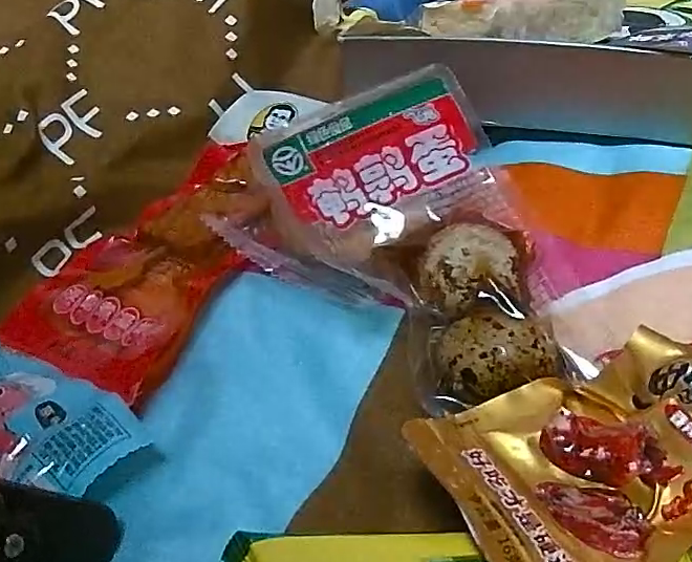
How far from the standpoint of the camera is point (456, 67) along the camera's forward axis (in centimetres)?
27.5

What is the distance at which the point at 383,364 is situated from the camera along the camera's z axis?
219 millimetres

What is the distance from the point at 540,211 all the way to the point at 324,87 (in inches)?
6.31

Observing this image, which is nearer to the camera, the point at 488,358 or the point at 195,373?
the point at 488,358

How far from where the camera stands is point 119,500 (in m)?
0.191

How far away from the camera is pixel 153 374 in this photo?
0.737 ft

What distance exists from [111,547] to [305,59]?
26.9cm

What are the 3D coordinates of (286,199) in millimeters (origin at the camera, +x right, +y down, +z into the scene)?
(-17, -23, 219)

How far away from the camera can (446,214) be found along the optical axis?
22.3cm

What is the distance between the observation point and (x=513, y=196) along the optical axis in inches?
8.93

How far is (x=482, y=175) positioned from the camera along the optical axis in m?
0.230

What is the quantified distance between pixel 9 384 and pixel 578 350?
164 millimetres

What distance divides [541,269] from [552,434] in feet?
0.228

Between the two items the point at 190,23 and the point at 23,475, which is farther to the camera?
the point at 190,23

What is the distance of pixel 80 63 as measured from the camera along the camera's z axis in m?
0.337

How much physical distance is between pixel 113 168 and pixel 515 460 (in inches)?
8.86

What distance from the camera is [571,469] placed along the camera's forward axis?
16.2cm

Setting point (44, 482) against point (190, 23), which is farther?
point (190, 23)

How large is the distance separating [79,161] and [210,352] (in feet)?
0.453

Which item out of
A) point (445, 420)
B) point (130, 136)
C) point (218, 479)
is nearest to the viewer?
point (445, 420)

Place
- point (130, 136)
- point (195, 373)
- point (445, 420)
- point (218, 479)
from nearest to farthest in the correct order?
point (445, 420)
point (218, 479)
point (195, 373)
point (130, 136)

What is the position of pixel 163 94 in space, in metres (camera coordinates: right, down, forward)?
(-0.083, -0.085, 0.336)

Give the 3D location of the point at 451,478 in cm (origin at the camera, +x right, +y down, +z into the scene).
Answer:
(2.2, 4.1, 15.6)
